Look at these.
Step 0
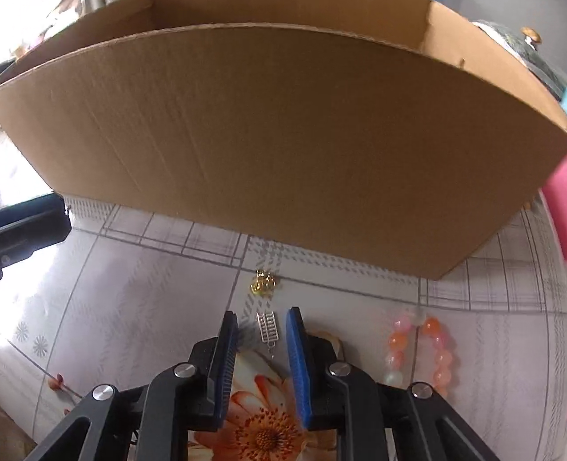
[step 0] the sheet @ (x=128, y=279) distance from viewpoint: 135 mm
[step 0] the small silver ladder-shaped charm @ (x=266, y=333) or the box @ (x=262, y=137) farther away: the small silver ladder-shaped charm
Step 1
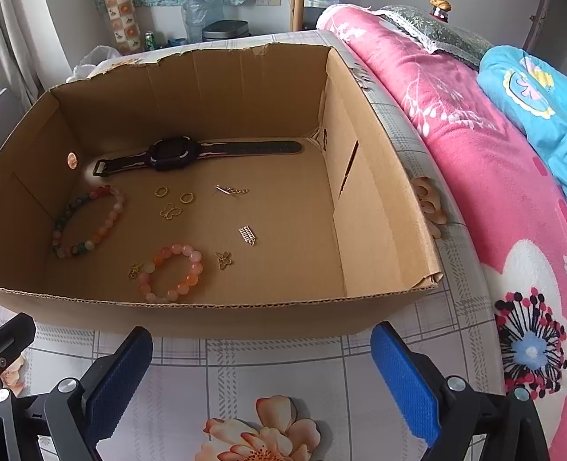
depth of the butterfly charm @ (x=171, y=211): 236 mm
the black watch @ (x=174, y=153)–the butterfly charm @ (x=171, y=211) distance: 65 mm
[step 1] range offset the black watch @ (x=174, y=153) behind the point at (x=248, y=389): 90 mm
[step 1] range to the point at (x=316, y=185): 262 mm
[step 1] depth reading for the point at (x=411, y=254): 111 mm
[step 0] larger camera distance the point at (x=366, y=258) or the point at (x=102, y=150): the point at (x=366, y=258)
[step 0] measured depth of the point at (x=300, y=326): 104 mm
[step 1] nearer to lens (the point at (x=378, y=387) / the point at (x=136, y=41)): the point at (x=378, y=387)
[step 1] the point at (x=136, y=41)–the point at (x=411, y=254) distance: 2094 mm
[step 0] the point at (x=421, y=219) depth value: 98 mm
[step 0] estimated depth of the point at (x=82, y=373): 104 mm
